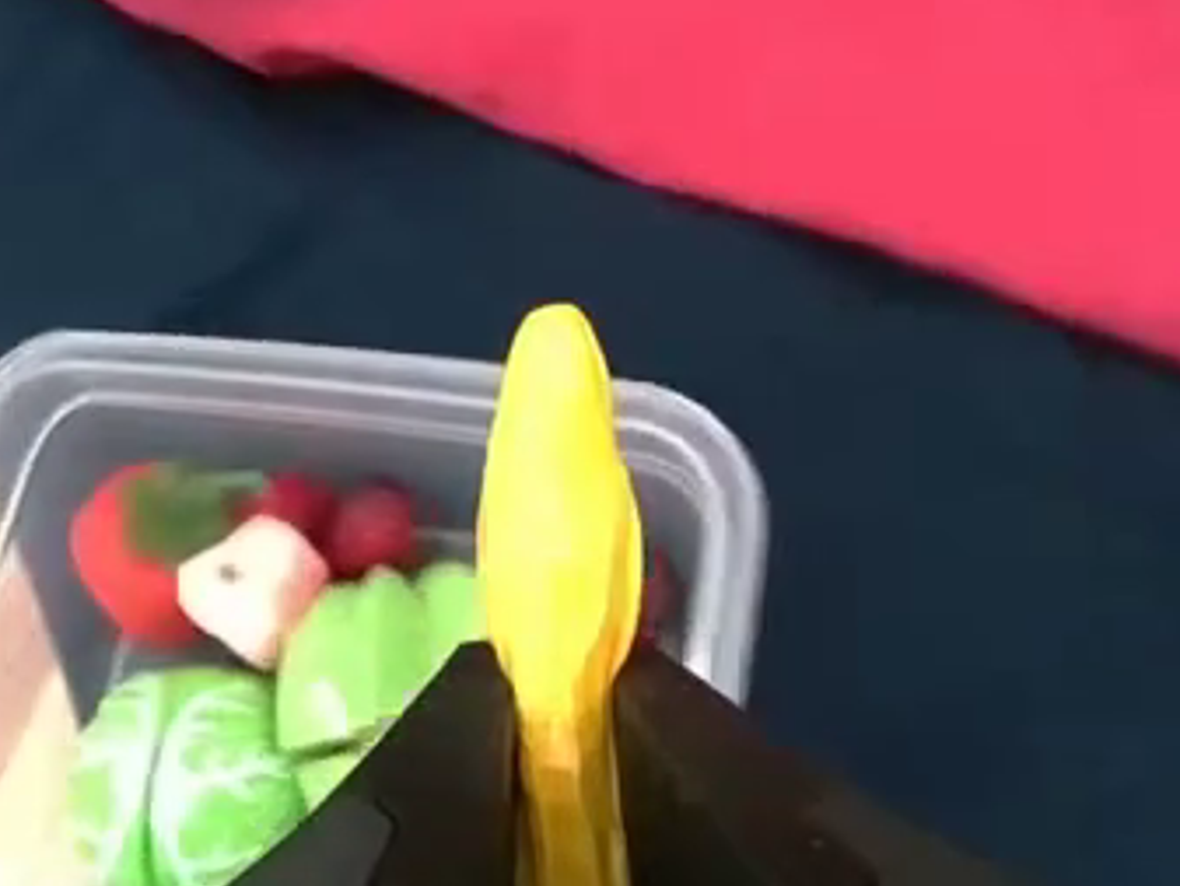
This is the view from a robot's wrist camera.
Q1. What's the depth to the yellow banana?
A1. 96 millimeters

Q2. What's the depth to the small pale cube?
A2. 231 millimeters

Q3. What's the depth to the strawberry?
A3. 249 millimeters

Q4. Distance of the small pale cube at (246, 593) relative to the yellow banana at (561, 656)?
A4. 144 millimeters

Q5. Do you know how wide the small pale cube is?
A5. 28 millimeters

